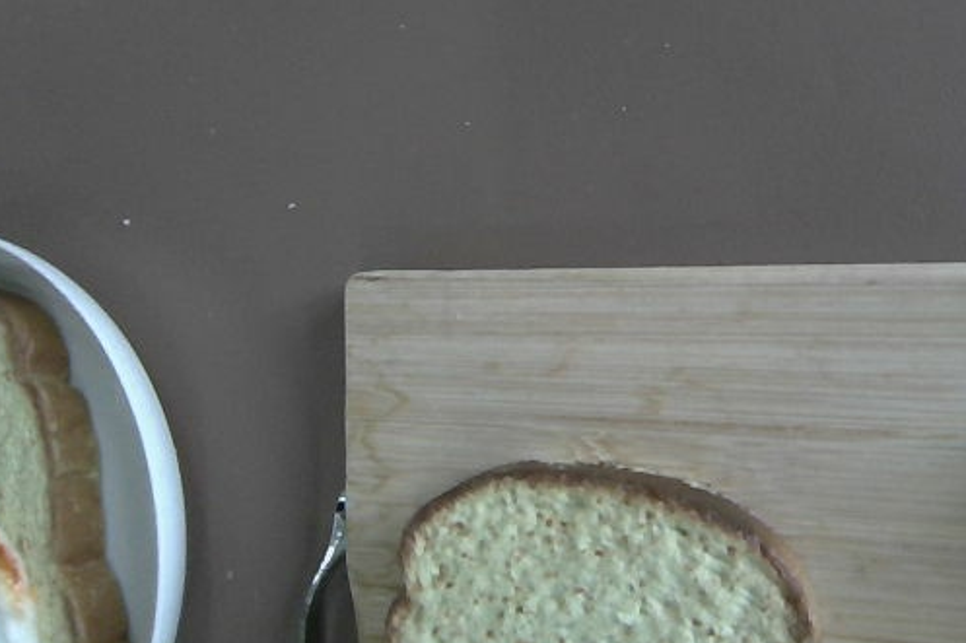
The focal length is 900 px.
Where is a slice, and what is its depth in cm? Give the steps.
Pixel: (539, 562)
Edge pixels: (403, 563), (795, 563)
Span in the image = 795 - 403 = 392 px
Actual span ~ 9.5 cm
Distance = focal length * actual span / span in the image = 900 * 9.5 / 392 = 21.8 cm
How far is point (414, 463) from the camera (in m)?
0.246
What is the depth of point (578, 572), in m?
0.210
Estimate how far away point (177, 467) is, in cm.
27.4
